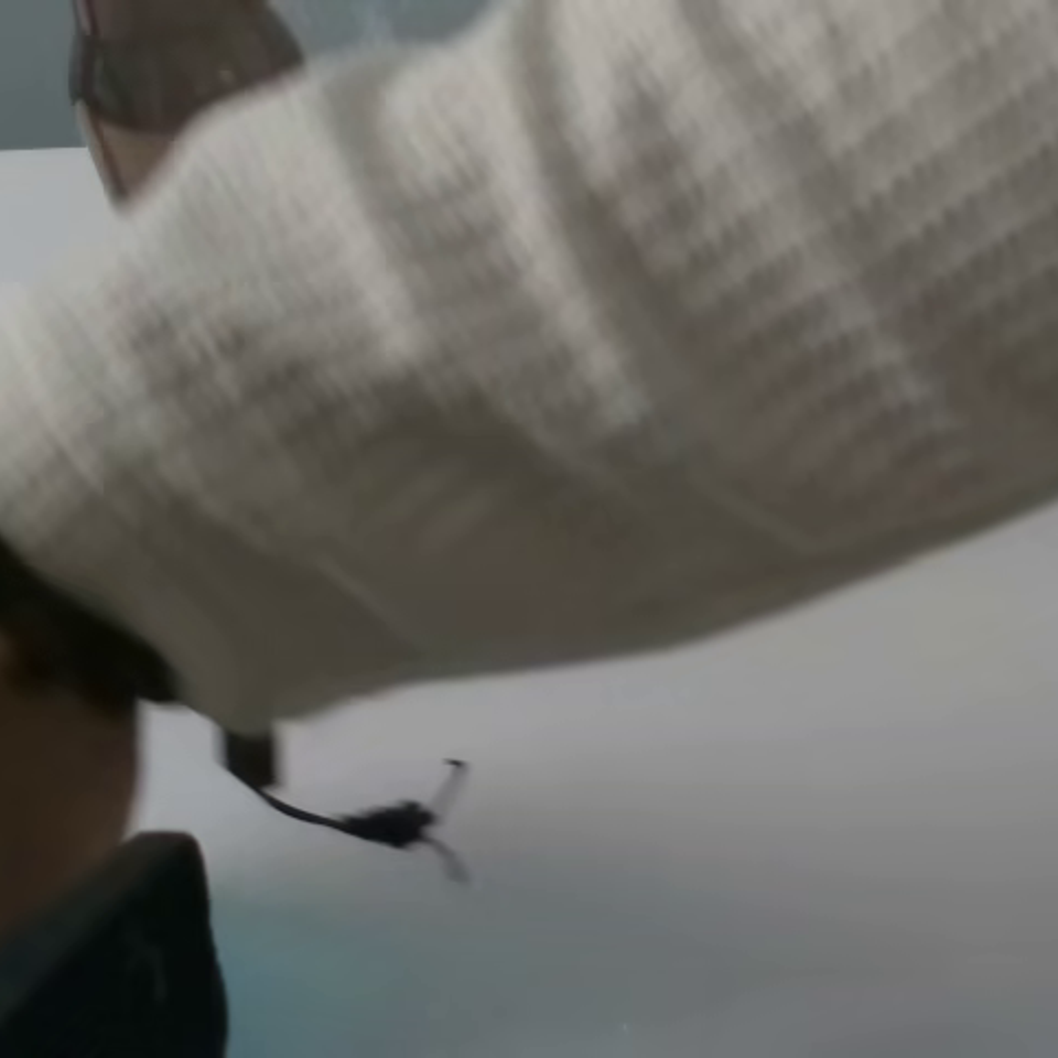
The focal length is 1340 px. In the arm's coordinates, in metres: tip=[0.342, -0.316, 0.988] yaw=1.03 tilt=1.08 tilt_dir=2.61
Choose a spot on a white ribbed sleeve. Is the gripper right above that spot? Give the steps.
White ribbed sleeve: at (693, 331)
Spot straight below the gripper: below the image
Offset right in the image ~ 0.002 m
Offset up in the image ~ 0.080 m
Image right, in the arm's axes = (cos(yaw), sin(yaw)) = (cos(1.03), sin(1.03)) = (0.515, 0.857)
Image up, in the arm's axes = (-sin(yaw), cos(yaw)) = (-0.857, 0.515)
Move = offset right * image right + offset up * image up = 0.002 * (0.515, 0.857) + 0.080 * (-0.857, 0.515) = (-0.068, 0.043) m
Target = tip + move = (0.342, -0.316) + (-0.068, 0.043) = (0.274, -0.273) m
Distance to move = sqrt((-0.068)**2 + 0.043**2) = 0.080 m
Lined up (within 0.02 m)? 0.080 >= 0.02, so no
